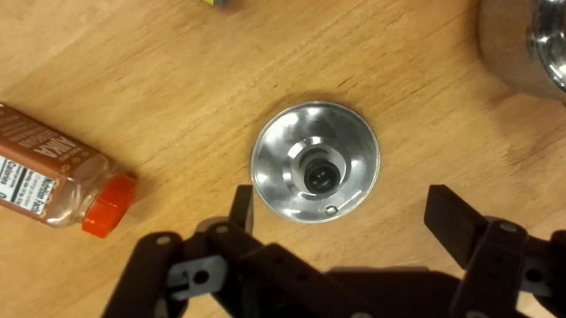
- Suppose the red cap at pixel 112,202 gets carried past the round silver metal lid at pixel 315,156 to its far side. Would it go left or right across the image?
- right
- Is the round silver metal lid at pixel 315,156 the wrong answer to 'which is more to the left in this image, the round silver metal lid at pixel 315,156 or the red cap at pixel 112,202?'
- yes
